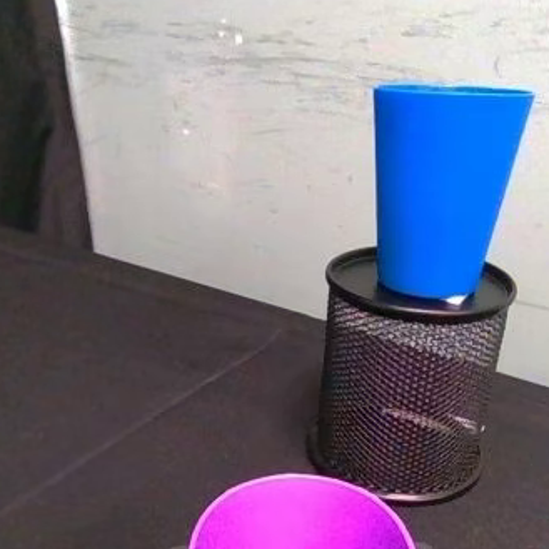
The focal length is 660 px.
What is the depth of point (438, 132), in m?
0.245
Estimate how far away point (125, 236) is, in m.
1.020
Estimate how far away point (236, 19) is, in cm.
76.2
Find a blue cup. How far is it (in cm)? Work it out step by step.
Pixel: (446, 141)
Edges: (444, 297), (454, 87)
Apparent size = √((454 − 444)² + (297 − 87)²) = 210 px
Real size ≈ 8.4 cm
Depth = focal length × real size ÷ apparent size = 660 × 8.4 ÷ 210 = 26.4 cm
